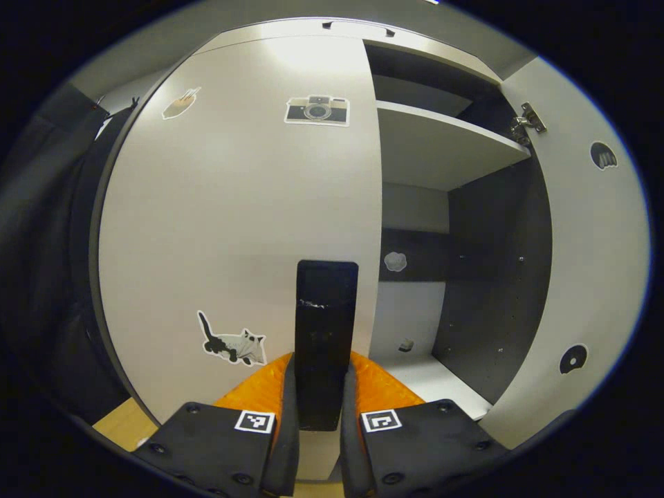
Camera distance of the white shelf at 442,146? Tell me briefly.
The white shelf at 442,146 is at a depth of 25.2 centimeters.
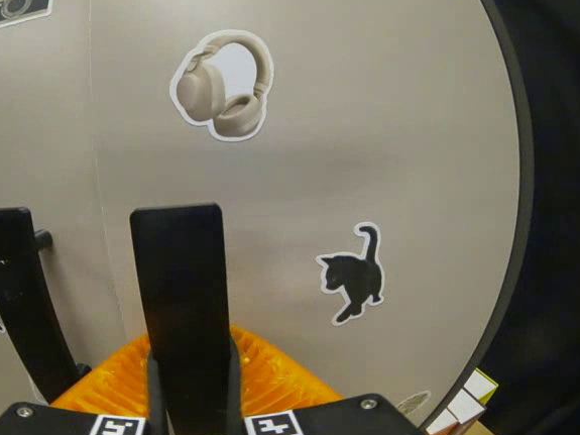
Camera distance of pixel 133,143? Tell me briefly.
Pixel 133,143 is at a depth of 13.2 centimeters.
